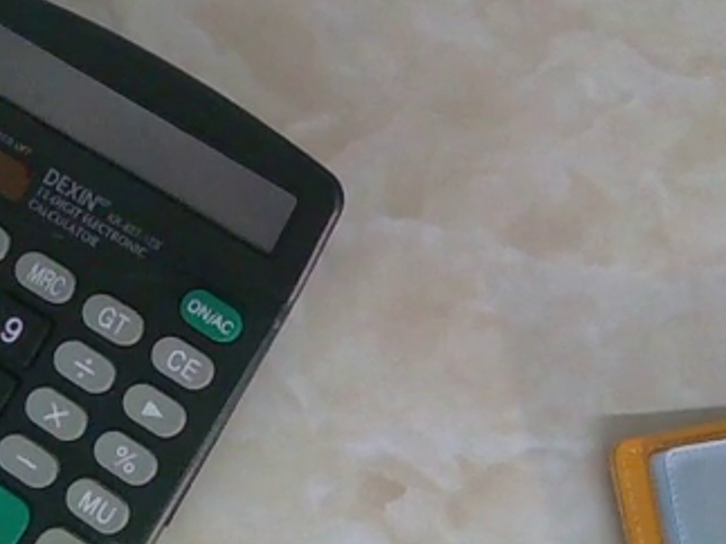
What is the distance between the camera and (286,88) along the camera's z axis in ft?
0.882

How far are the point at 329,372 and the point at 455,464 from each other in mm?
43

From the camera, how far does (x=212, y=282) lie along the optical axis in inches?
9.01

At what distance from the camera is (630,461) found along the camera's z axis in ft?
0.817

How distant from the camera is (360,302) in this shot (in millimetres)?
258

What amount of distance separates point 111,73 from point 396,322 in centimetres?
10.5

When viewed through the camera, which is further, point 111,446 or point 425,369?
point 425,369

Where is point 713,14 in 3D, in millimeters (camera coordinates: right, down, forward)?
(112, -82, 282)

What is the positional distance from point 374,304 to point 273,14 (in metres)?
0.097

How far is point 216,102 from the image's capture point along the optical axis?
21.9 cm

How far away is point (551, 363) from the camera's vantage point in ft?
0.846

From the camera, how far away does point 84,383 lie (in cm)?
22.6

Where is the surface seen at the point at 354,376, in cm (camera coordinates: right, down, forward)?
(-0.3, 2.9, 25.4)

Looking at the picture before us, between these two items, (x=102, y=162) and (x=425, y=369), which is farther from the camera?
(x=425, y=369)

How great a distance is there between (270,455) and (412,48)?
0.426ft

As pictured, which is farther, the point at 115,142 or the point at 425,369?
the point at 425,369

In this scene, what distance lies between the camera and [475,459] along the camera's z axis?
0.825ft

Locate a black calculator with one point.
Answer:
[32, 309]
